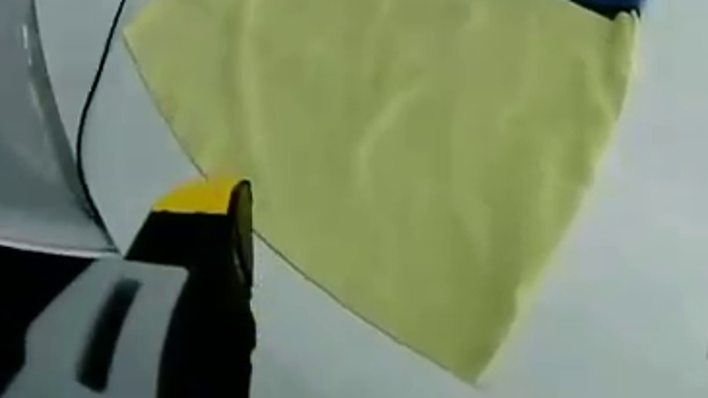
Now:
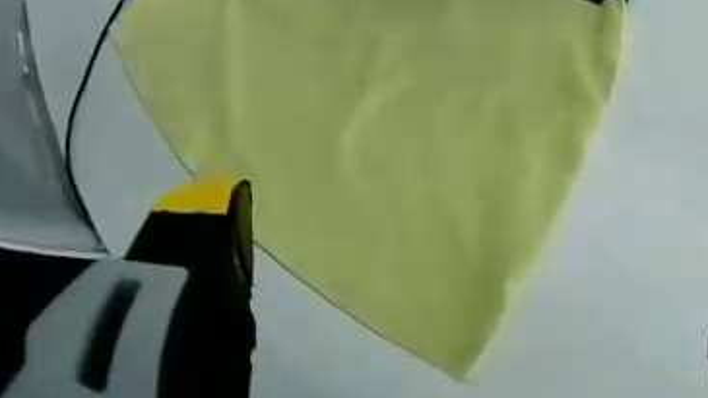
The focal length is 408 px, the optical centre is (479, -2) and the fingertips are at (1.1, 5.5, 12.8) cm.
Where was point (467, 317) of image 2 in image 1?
[478, 322]
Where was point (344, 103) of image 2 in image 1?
[356, 107]
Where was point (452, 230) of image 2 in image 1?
[462, 235]
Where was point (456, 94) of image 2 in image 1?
[469, 102]
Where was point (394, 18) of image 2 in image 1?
[407, 24]
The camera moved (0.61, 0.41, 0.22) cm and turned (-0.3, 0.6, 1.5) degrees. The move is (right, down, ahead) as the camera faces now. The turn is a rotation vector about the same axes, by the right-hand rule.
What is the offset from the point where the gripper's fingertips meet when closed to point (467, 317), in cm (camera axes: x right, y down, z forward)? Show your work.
Match in image 1: (478, 322)
Lens distortion: too large to triangulate
Estimated depth ~ 14.1 cm
Right of the camera ~ -0.5 cm
Down from the camera ~ 14.1 cm
From the fingertips = (right, down, depth) - fingertips = (-0.5, 14.1, 14.1) - (1.1, 5.5, 12.8) = (-1.6, 8.6, 1.3) cm
Between the fingers? no
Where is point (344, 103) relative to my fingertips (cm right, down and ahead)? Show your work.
Match in image 1: (356, 107)
Lens distortion: too large to triangulate
Estimated depth ~ 21.6 cm
Right of the camera ~ -7.6 cm
Down from the camera ~ 5.9 cm
From the fingertips = (right, down, depth) - fingertips = (-7.6, 5.9, 21.6) - (1.1, 5.5, 12.8) = (-8.7, 0.4, 8.8) cm
Between the fingers? no
